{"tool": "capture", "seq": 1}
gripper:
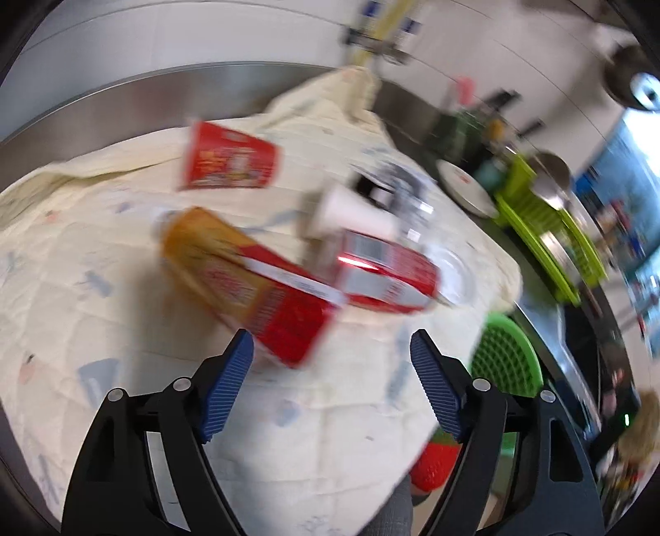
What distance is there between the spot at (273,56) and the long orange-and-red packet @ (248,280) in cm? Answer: 41.4 cm
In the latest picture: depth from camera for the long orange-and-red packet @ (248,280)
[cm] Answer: 15.3 cm
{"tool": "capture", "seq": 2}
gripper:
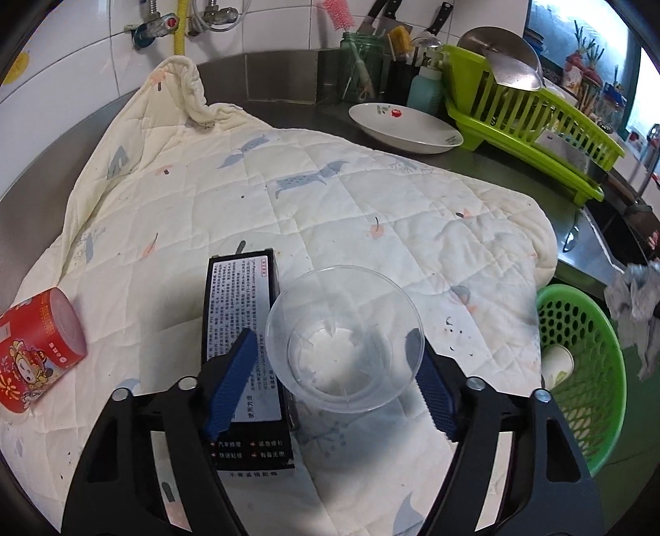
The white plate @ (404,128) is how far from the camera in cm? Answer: 38.0 cm
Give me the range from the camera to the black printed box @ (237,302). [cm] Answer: 13.4 cm
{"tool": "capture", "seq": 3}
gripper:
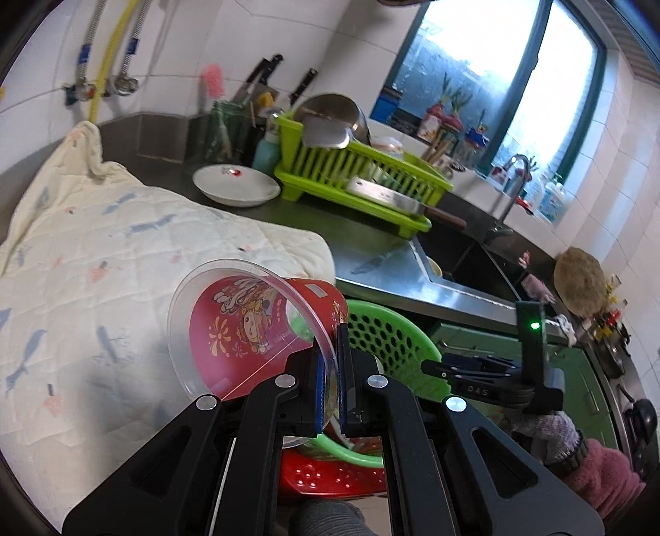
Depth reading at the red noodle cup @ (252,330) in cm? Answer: 16.0 cm
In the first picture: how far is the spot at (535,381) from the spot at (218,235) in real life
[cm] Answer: 59.1 cm
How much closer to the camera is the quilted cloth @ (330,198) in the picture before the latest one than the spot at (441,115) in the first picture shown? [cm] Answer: 34.8 cm
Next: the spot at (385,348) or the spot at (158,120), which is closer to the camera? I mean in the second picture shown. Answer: the spot at (385,348)
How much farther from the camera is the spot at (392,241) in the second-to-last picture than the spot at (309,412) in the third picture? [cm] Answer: 13.3 cm
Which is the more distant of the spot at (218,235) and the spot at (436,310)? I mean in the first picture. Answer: the spot at (436,310)
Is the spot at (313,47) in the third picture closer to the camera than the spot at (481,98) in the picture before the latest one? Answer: no
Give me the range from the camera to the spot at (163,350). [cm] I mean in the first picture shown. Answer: 15.9 cm
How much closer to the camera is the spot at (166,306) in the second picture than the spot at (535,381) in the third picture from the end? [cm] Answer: 20.7 cm
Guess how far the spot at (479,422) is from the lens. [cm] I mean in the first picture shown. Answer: 5.3 cm
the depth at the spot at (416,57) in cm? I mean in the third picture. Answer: 63.0 cm
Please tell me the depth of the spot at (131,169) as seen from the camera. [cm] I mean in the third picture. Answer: 43.7 cm
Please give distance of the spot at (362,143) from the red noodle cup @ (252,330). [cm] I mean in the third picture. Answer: 46.9 cm
